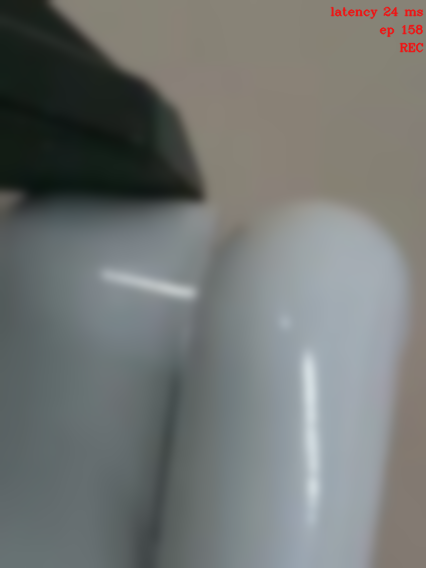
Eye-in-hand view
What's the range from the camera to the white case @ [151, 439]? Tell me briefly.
About 8.5 cm from the camera.
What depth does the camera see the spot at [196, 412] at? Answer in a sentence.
It's 7.8 cm away.
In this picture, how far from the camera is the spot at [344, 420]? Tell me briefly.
Somewhere near 7.6 cm.
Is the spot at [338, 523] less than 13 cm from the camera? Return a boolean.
True
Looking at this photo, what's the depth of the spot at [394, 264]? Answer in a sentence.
Its depth is about 8.1 cm.
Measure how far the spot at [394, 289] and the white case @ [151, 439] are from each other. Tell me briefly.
About 3.0 cm.
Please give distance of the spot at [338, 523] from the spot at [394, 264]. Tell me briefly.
2.6 cm
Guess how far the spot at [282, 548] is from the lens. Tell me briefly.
About 7.3 cm from the camera.
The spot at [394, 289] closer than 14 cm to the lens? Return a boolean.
True
